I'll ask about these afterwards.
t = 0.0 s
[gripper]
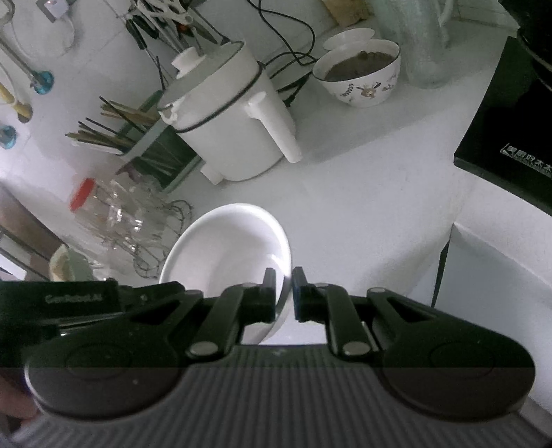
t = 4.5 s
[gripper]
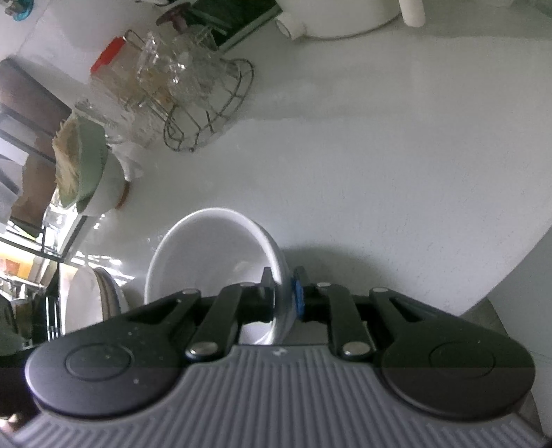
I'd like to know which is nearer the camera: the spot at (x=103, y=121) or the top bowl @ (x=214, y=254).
top bowl @ (x=214, y=254)

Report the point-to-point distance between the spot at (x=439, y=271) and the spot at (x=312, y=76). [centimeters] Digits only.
23.5

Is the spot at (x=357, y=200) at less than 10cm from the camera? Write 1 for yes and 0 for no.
0

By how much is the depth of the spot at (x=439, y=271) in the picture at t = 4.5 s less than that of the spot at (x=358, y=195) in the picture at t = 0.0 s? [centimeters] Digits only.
15.8

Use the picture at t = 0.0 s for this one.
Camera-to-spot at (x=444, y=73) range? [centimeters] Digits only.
29.9

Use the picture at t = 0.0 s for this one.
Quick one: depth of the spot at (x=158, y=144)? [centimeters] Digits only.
47.5

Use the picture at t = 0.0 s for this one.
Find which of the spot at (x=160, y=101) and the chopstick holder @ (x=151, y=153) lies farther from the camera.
chopstick holder @ (x=151, y=153)

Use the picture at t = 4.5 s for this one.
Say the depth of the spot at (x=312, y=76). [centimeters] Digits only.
25.1

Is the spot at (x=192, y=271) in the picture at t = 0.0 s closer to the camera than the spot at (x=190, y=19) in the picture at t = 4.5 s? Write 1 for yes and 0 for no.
1

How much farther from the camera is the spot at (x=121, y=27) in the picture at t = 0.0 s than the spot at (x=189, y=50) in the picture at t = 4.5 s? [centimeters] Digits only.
15.1

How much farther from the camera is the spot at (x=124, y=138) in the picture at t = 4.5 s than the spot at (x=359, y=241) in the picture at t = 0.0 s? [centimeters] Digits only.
9.7

